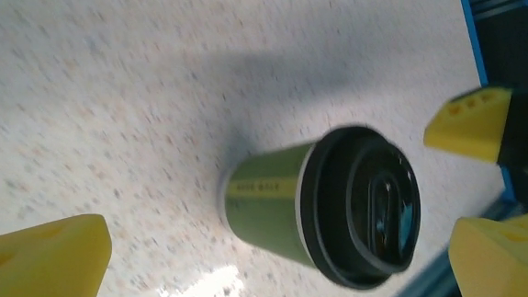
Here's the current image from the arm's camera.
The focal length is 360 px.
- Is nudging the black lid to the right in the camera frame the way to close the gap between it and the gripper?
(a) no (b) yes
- a
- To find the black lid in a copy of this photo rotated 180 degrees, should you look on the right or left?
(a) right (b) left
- b
